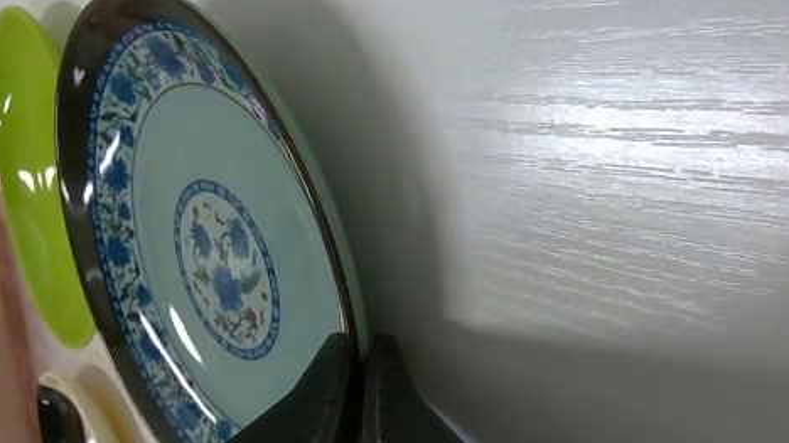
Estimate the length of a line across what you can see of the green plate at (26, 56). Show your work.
Actual size: about 14.8 cm
Opposite edges: (14, 8), (54, 334)
Size in pixels = sqrt((54 - 14)^2 + (334 - 8)^2) = 328 px
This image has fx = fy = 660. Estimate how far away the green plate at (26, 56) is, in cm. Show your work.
Distance from the camera = focal length * actual size / size in pixels = 660 * 14.8 / 328 = 29.8 cm
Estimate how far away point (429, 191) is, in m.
0.129
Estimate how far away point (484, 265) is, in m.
0.122
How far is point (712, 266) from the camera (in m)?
0.090
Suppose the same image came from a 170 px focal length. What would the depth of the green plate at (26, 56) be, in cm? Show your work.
Distance from the camera = focal length * actual size / size in pixels = 170 * 14.8 / 328 = 7.7 cm
